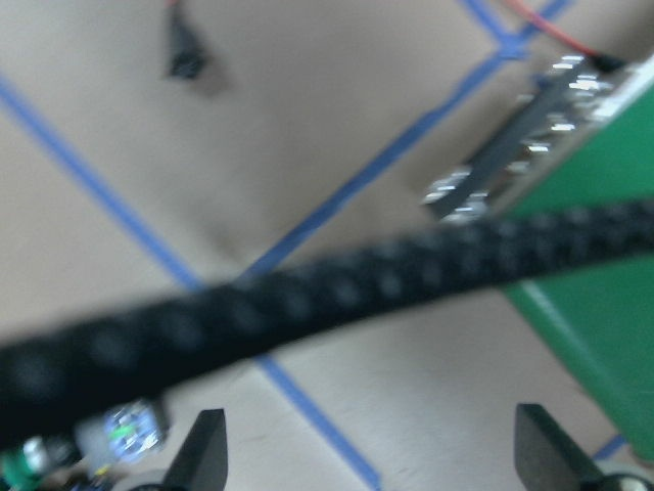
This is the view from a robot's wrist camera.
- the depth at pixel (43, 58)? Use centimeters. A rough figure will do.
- Close to 26cm.
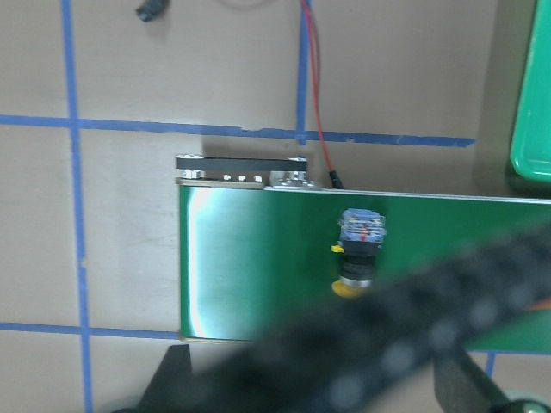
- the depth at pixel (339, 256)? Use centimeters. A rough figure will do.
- Close to 37cm.
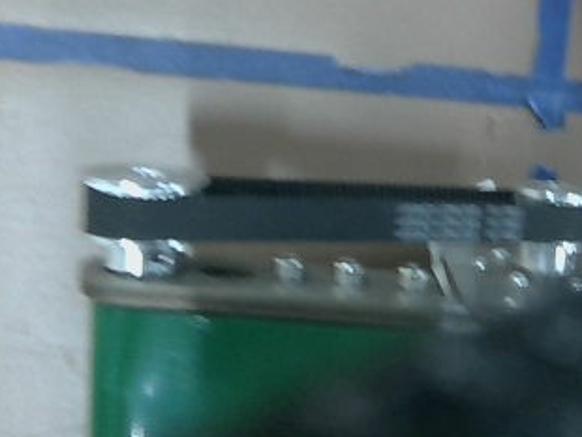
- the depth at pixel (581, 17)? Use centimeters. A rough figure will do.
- Close to 24cm.
